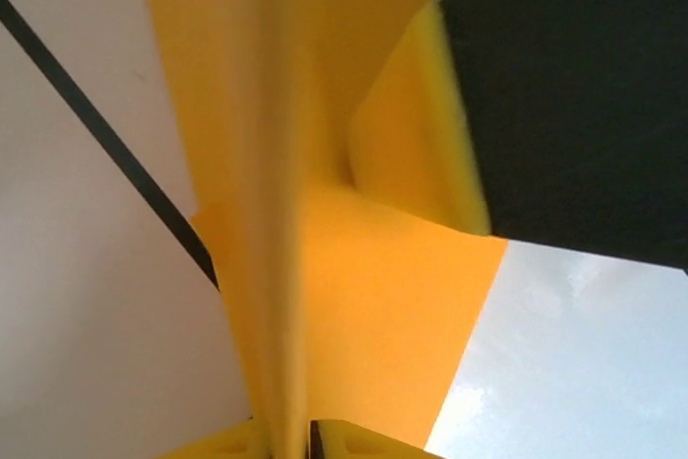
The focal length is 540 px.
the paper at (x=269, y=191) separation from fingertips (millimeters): 51
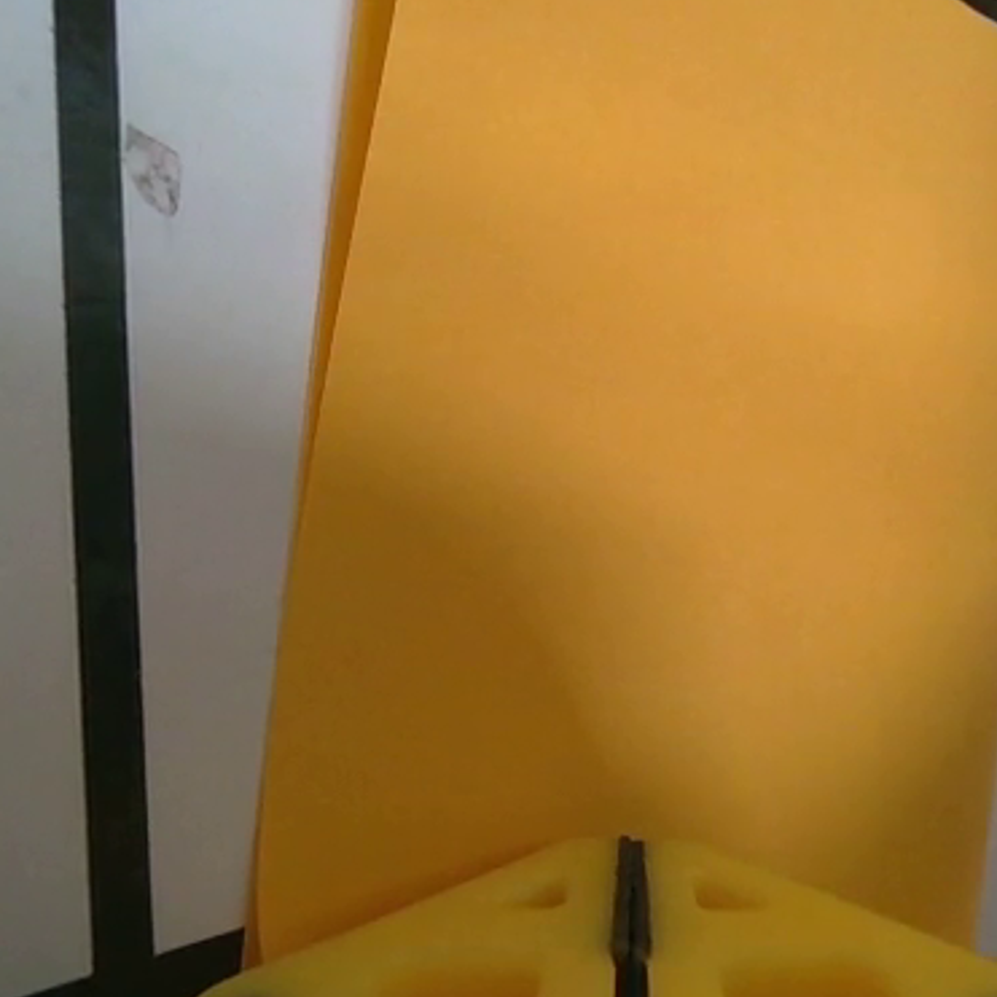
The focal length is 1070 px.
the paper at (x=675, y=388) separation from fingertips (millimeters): 47
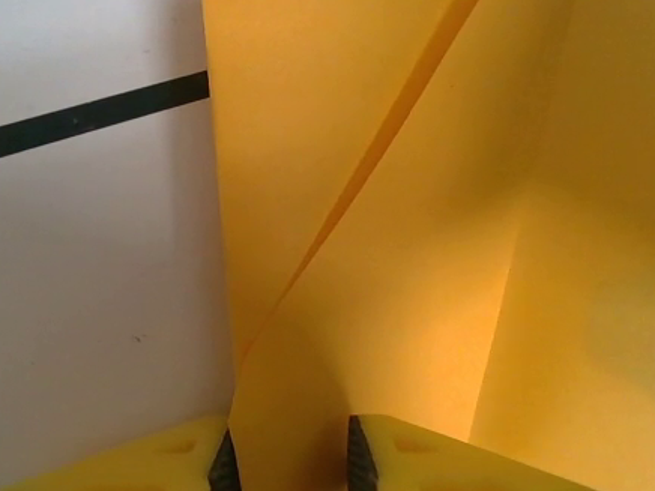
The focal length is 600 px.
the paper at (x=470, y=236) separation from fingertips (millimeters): 47
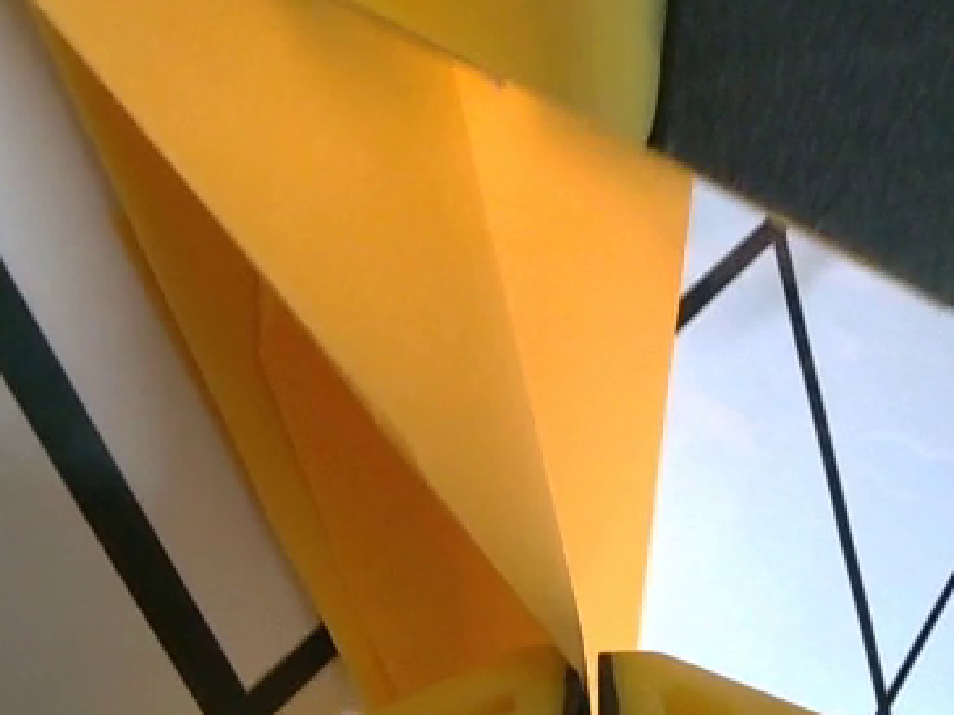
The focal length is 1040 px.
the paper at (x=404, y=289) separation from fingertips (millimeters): 41
